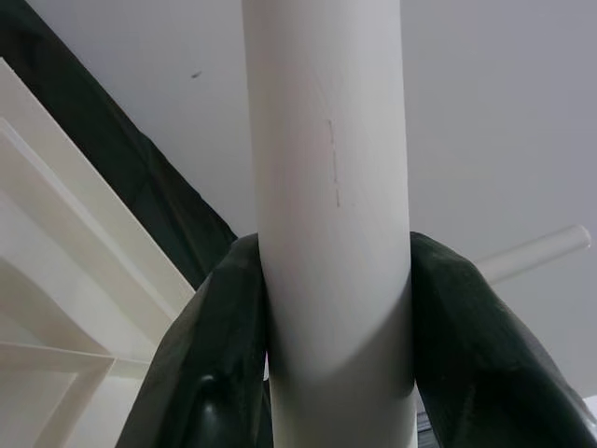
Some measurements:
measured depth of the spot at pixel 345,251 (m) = 0.069
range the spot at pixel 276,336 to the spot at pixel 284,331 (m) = 0.003
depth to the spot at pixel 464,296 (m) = 0.063
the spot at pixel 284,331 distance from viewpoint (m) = 0.073
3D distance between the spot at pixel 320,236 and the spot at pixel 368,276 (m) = 0.012
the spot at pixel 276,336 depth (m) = 0.075
